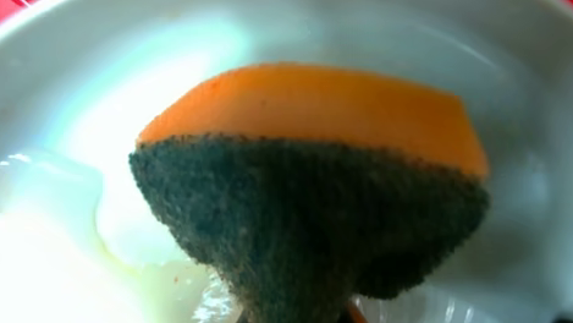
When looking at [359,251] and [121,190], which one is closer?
[359,251]

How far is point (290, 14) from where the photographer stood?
0.08m

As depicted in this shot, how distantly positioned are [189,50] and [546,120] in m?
0.08

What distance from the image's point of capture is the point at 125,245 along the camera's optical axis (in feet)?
0.33

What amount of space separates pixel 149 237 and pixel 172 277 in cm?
1.2

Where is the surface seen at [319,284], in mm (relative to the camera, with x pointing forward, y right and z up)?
(66, 6, -20)

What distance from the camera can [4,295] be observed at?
100 millimetres

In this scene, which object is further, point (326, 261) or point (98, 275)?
point (98, 275)

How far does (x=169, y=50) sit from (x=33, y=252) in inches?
2.38

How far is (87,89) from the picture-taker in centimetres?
8.5

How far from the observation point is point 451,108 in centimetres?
9.1

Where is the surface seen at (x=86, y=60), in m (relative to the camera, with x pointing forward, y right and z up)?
(0.082, -0.041, 0.021)

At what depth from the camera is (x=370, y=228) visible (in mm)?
70

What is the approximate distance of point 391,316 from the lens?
0.11 meters

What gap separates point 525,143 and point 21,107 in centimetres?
11.6

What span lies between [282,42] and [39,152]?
0.06 meters

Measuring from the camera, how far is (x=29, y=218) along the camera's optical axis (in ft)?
0.31

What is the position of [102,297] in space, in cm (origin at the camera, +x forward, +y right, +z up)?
(10.3, -4.7, -3.5)

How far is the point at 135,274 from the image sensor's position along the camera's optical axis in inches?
4.00

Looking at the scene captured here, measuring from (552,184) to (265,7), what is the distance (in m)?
0.08

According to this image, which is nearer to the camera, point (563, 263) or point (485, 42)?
point (485, 42)
